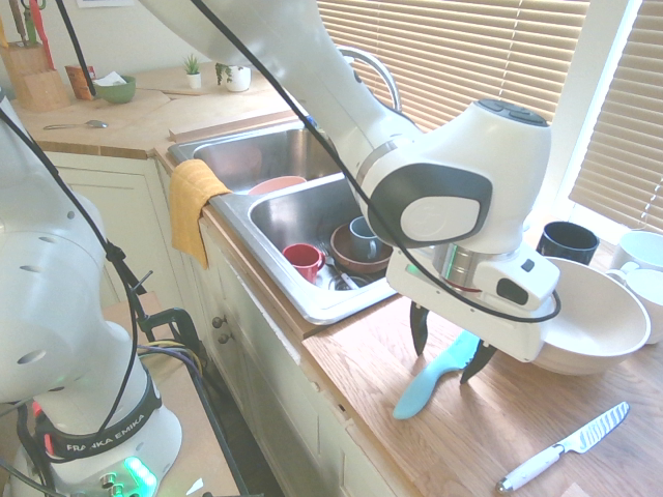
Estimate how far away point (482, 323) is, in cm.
46.3
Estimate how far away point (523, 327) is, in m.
0.427
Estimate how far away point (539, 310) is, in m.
0.408
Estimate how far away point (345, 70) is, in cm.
39.3
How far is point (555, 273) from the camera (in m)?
0.417
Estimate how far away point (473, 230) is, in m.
0.368
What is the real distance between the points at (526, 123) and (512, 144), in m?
0.019
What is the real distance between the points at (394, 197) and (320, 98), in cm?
13.3
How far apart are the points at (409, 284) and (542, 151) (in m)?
0.224
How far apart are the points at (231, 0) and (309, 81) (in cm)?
14.9
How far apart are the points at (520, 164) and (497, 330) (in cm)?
19.2
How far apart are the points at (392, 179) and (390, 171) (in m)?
0.008
